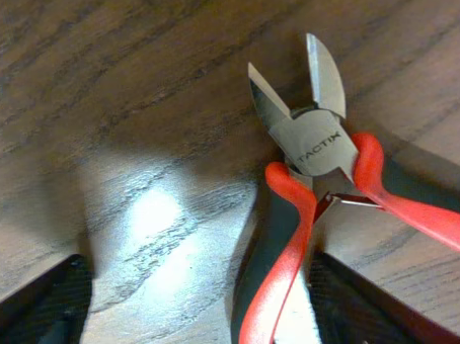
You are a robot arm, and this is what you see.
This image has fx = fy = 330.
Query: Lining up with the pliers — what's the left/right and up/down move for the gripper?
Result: right: 1.1 inches, up: 1.7 inches
